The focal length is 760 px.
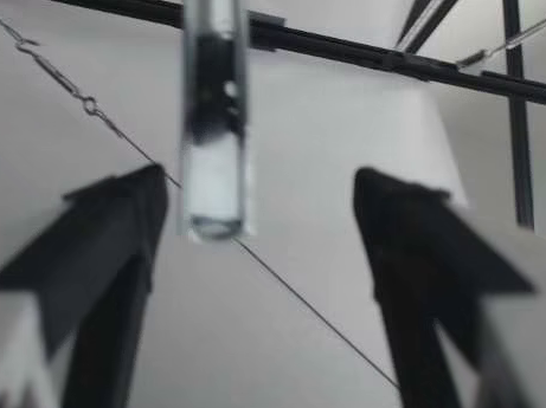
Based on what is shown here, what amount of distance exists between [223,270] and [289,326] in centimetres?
8.9

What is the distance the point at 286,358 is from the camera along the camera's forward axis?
738 mm

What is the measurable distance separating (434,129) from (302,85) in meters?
0.186

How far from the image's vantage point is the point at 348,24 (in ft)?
3.654

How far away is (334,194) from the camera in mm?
878

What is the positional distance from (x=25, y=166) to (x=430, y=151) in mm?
495

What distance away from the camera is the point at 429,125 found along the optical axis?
3.269 feet

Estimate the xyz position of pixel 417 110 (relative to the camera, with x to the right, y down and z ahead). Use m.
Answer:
(0.192, -0.125, 1.005)

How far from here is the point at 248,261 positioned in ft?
2.586

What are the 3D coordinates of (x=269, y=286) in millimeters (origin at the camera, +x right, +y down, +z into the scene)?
(-4, 85, 780)

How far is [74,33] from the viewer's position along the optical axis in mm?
900

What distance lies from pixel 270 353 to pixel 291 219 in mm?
165

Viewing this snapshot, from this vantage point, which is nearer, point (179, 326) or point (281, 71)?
point (179, 326)

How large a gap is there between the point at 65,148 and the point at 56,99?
2.70 inches

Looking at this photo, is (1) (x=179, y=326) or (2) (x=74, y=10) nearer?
(1) (x=179, y=326)

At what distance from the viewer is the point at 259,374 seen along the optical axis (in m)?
0.721

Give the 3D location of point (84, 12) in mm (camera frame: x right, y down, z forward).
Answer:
(-232, -237, 923)

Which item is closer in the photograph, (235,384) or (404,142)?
(235,384)

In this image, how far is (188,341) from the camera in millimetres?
717

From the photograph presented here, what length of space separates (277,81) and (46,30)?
11.28 inches

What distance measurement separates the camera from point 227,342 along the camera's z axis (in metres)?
0.729
